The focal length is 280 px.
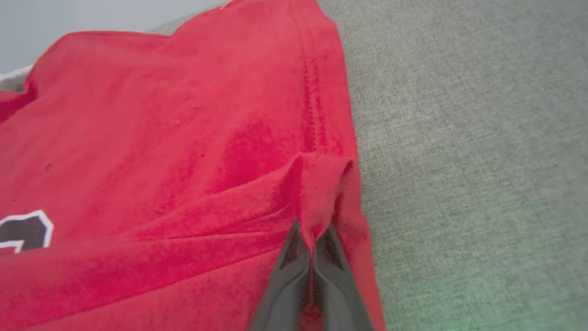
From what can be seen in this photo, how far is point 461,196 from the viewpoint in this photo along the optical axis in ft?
0.306

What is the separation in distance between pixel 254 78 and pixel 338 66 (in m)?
0.041

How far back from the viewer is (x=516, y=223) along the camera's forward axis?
0.276 ft

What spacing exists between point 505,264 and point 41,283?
6.64 inches

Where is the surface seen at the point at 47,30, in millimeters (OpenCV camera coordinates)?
(-362, -198, 418)

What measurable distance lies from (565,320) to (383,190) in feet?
0.208

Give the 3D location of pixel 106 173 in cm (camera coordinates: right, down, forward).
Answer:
(-8.8, 0.4, 13.4)

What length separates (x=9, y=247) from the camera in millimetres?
129

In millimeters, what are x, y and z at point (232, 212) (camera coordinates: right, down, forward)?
(-23, 18, 106)

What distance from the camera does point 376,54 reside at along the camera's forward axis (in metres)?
0.144

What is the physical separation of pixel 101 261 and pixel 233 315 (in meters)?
0.058

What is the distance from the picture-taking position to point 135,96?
0.508 ft

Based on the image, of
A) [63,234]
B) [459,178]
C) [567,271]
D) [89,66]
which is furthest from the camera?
[89,66]

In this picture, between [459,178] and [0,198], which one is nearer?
[459,178]

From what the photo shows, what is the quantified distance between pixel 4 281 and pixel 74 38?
6.38 inches

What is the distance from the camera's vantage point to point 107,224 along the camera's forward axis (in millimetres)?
119

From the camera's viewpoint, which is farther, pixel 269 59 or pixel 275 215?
pixel 269 59

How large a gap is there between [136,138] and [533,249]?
0.167 metres

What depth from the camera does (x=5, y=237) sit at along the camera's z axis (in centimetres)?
13.3

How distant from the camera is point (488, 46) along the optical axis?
128 millimetres

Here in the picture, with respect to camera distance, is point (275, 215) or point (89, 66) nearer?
point (275, 215)

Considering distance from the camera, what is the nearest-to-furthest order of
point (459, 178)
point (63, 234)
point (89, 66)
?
point (459, 178), point (63, 234), point (89, 66)

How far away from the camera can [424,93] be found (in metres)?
0.122
